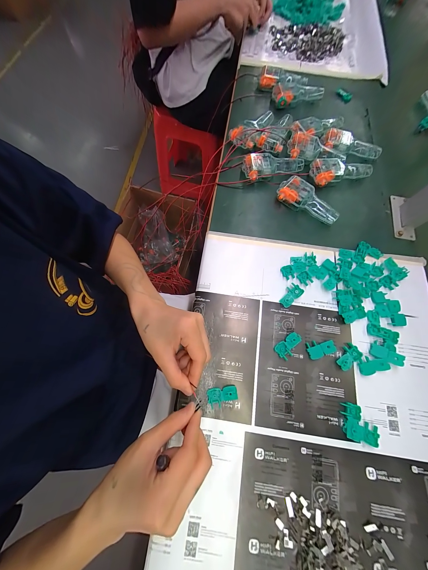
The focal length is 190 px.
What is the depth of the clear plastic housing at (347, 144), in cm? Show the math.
Edges: (323, 133), (379, 157)
True size ~ 13.2 cm
Apparent size = sqrt((379 - 323)**2 + (157 - 133)**2) = 61 px
Distance = focal length * true size / apparent size = 190 * 13.2 / 61 = 41.1 cm
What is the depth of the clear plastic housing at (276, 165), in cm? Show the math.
Edges: (242, 171), (303, 160)
True size ~ 13.1 cm
Apparent size = sqrt((303 - 242)**2 + (171 - 160)**2) = 62 px
Distance = focal length * true size / apparent size = 190 * 13.1 / 62 = 40.1 cm
